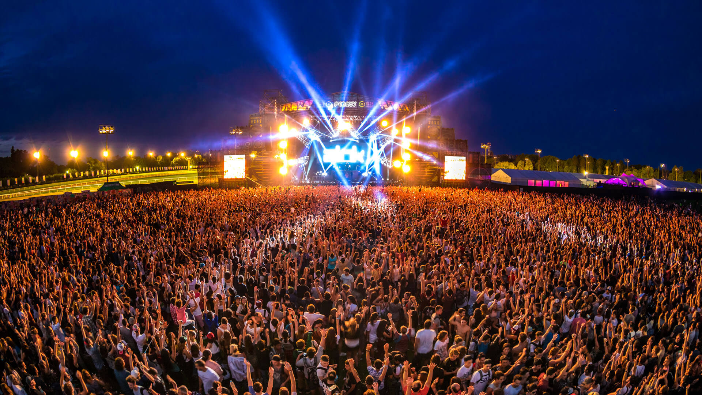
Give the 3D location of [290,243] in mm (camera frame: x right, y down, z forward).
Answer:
(-1598, 1205, 10430)

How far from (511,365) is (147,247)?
884 centimetres

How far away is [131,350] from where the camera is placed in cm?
456

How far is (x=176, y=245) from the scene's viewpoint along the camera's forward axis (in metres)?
9.72

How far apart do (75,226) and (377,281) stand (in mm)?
9904

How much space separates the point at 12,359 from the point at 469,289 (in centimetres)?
675

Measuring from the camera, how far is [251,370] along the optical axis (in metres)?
4.89

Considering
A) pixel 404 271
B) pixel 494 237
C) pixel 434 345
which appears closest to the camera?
pixel 434 345

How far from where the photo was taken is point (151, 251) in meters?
9.37

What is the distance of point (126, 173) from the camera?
191 feet

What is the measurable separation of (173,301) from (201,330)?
910 mm

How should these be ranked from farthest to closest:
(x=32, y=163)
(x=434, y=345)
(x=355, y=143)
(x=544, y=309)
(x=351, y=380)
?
(x=32, y=163) > (x=355, y=143) > (x=544, y=309) > (x=434, y=345) > (x=351, y=380)

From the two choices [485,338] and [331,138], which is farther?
[331,138]

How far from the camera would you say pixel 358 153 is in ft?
117

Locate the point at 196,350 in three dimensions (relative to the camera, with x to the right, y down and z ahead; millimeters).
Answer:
(-1826, 1804, 4695)

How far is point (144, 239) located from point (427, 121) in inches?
1252

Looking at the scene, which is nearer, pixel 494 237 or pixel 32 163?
pixel 494 237

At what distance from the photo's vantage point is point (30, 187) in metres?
34.8

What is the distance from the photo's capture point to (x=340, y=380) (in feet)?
16.7

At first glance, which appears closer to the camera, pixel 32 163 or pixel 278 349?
pixel 278 349

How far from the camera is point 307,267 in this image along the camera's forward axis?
7234 millimetres

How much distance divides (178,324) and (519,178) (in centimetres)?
5488

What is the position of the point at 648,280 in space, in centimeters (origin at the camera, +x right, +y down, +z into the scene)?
(567, 158, 756)
